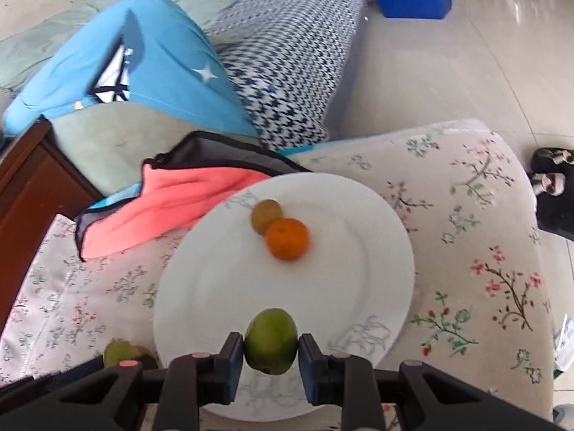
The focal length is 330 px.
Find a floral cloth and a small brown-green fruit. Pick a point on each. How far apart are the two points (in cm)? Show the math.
Floral cloth: pixel (473, 240), depth: about 20.1 cm
Small brown-green fruit: pixel (266, 215), depth: about 25.7 cm
Offset across the image: about 14.6 cm
Depth offset = 25.7 - 20.1 = 5.6 cm
Total distance = sqrt(offset across the image^2 + depth offset^2) = sqrt(14.6^2 + 5.6^2) = 15.6 cm
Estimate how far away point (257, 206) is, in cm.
26.4
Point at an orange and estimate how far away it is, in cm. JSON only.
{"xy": [287, 238], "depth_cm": 23.6}
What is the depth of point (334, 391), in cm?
9.3
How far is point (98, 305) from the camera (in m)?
0.333
